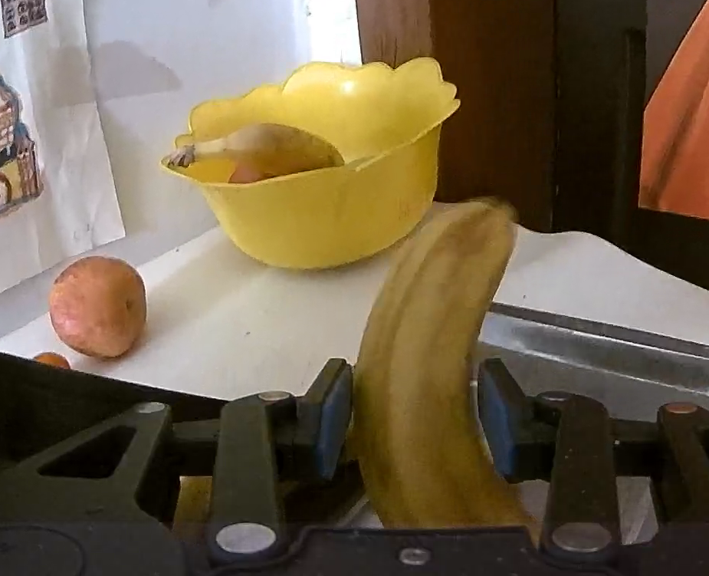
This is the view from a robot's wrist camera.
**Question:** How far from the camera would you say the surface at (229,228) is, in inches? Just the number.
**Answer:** 15.1

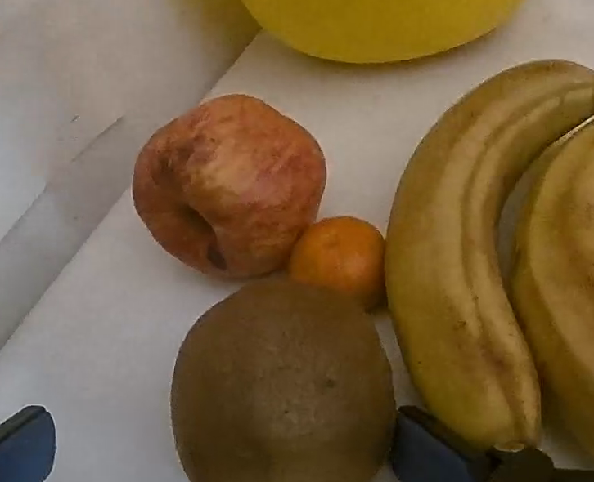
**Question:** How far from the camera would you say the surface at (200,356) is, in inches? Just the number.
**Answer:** 5.0

